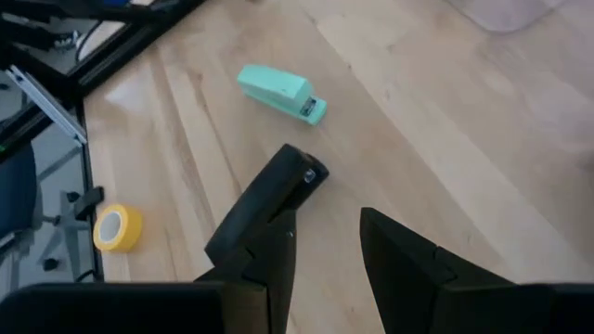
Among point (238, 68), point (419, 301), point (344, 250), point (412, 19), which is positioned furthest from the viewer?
point (238, 68)

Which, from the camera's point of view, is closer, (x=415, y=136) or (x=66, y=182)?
(x=415, y=136)

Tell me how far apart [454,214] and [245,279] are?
0.850 ft

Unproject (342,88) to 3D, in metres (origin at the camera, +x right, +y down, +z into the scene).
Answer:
(0.054, -0.096, 0.356)

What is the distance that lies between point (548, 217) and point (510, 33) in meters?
0.188

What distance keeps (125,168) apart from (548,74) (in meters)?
0.539

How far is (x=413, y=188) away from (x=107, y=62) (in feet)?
1.891

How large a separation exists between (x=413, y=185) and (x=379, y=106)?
0.318 feet

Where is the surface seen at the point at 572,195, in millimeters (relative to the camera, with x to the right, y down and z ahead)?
(222, 21, 240)

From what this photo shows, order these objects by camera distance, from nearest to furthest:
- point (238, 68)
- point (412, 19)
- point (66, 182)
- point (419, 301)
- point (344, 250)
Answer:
point (419, 301) → point (344, 250) → point (412, 19) → point (238, 68) → point (66, 182)

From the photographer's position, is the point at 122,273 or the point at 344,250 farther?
the point at 122,273

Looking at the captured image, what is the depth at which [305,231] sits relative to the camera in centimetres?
31.6

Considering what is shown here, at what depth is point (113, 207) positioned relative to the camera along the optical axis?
402 mm

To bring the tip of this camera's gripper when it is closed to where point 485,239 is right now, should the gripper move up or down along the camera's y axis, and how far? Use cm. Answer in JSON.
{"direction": "down", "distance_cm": 4.2}

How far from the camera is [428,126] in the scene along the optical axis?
0.303m

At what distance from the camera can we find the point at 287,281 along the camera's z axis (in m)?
0.081

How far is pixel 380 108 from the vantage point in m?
0.330

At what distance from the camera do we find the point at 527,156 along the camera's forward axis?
0.260 meters

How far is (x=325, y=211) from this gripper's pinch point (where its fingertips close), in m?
0.208

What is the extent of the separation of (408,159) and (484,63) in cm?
12.5

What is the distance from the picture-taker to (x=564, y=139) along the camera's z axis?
254 mm

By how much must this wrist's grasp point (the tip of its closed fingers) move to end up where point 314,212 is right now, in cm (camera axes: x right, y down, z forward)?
(0.7, 2.8, 20.9)

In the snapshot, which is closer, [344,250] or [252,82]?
[344,250]

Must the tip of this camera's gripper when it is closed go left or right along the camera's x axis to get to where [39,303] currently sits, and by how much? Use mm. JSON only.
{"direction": "left", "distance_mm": 41}

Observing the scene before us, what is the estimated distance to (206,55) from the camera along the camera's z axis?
0.474m

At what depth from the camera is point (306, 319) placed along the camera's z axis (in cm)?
28.6

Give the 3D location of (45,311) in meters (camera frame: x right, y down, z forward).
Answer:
(-0.030, 0.017, 0.035)
